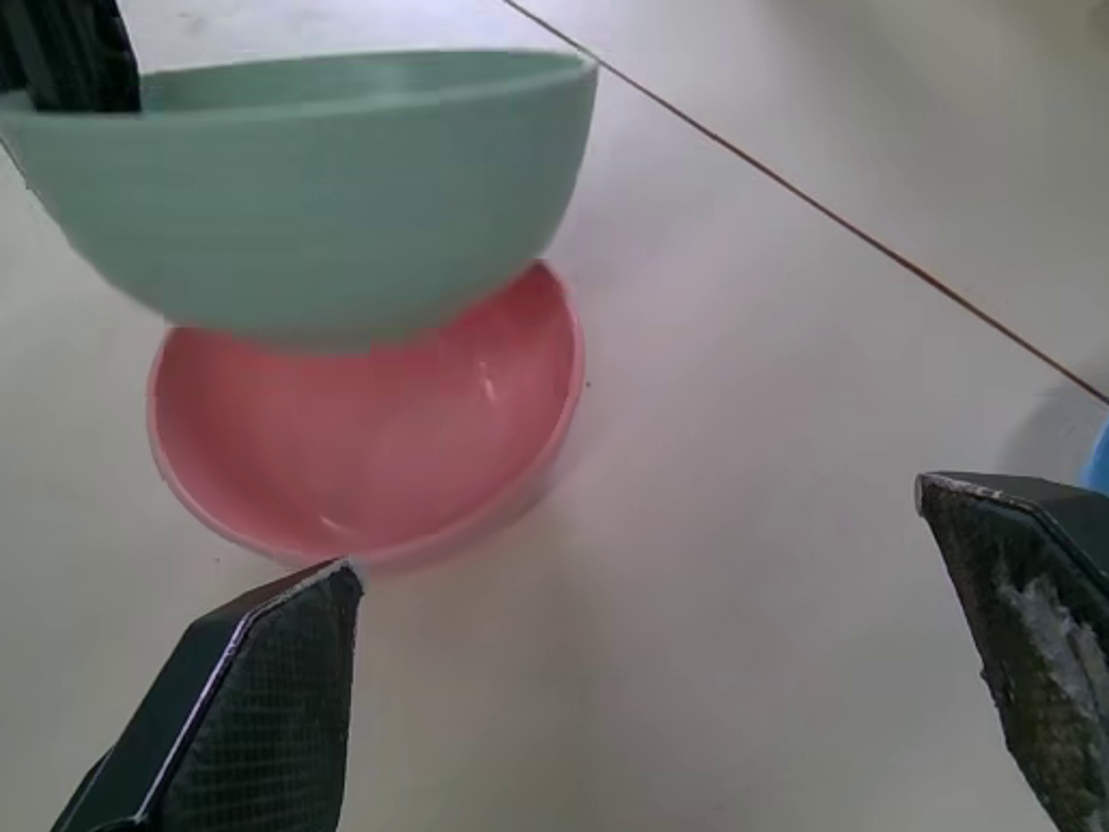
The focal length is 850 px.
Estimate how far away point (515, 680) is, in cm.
25.6
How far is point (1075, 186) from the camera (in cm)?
35.5
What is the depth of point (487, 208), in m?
0.184
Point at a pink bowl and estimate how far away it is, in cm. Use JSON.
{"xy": [384, 455], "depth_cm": 29.5}
